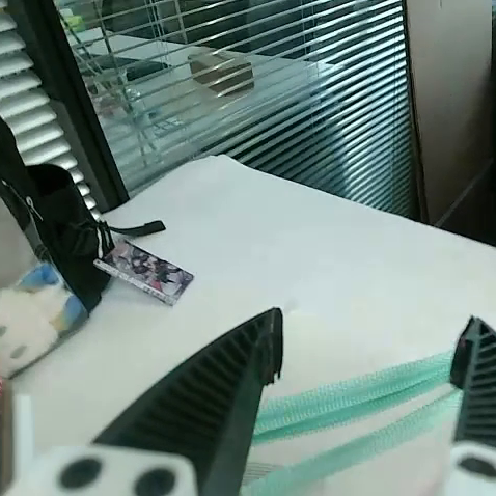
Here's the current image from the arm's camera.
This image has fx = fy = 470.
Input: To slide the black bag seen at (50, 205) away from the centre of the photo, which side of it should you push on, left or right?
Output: Right.
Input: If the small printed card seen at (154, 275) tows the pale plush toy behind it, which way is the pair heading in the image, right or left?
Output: Right.
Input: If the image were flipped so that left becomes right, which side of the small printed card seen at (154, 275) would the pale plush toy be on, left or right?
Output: Right.
